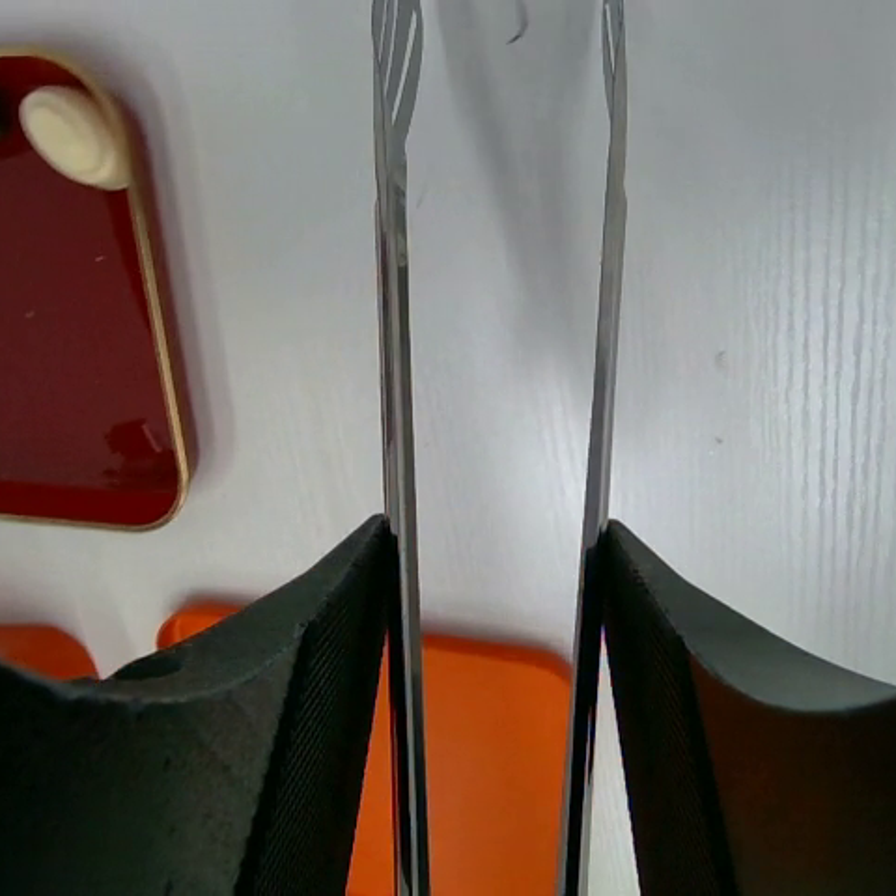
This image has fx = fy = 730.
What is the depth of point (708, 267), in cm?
23.0
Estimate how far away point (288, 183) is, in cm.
24.3
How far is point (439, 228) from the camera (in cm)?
23.9
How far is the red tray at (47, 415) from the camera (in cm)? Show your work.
Physical size: about 17.0 cm
Opposite edges: (50, 56), (50, 519)
Apparent size = 519 - 56 = 463 px
Depth = focal length * physical size / apparent size = 730 * 17.0 / 463 = 26.8 cm
